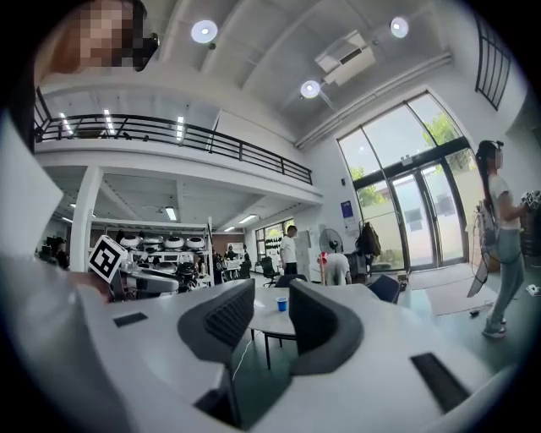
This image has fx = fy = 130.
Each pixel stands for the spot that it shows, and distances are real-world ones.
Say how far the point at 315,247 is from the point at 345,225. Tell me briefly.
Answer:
About 1.06 metres.
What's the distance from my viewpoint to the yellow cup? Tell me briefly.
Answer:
No yellow cup in view, so I can't say.
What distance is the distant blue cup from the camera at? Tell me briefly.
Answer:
Approximately 0.71 metres.
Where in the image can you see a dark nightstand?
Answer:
The camera can't see the dark nightstand from here.
